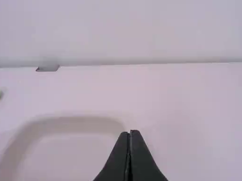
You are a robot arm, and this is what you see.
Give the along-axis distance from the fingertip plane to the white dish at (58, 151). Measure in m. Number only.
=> 0.145
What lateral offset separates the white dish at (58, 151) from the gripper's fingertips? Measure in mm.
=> left 120
